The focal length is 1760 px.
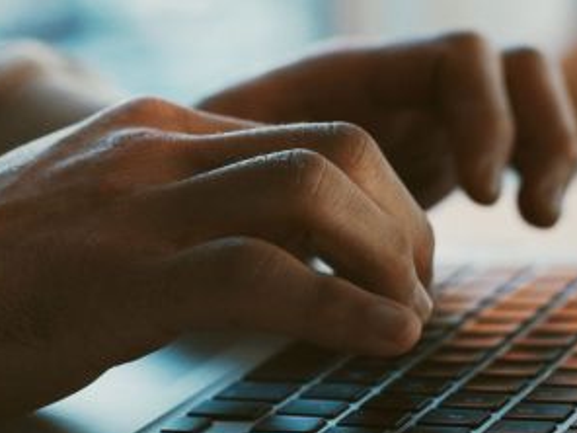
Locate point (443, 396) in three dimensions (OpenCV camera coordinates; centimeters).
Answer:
(5, 6, 57)

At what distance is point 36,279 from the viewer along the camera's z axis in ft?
1.70

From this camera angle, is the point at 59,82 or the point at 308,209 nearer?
the point at 308,209

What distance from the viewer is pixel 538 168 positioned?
0.82m

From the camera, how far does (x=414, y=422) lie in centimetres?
53

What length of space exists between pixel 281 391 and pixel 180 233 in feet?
0.27

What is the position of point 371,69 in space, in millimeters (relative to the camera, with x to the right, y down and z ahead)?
(39, -69, 834)

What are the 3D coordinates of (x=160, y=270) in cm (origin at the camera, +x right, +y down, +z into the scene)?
(-4, 2, 51)

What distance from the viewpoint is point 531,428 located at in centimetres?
52

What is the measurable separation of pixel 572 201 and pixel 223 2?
3794 millimetres

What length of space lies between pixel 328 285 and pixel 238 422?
6 centimetres

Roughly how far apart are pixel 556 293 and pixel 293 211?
0.27 metres

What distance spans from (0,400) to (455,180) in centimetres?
36

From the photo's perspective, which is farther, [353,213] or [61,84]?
[61,84]

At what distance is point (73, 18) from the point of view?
4745 mm

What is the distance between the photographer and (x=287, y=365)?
62 centimetres

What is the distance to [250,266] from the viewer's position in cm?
51

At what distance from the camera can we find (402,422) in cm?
53

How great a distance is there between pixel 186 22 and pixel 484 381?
4.26m

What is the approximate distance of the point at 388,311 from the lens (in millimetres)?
512

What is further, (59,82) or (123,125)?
(59,82)
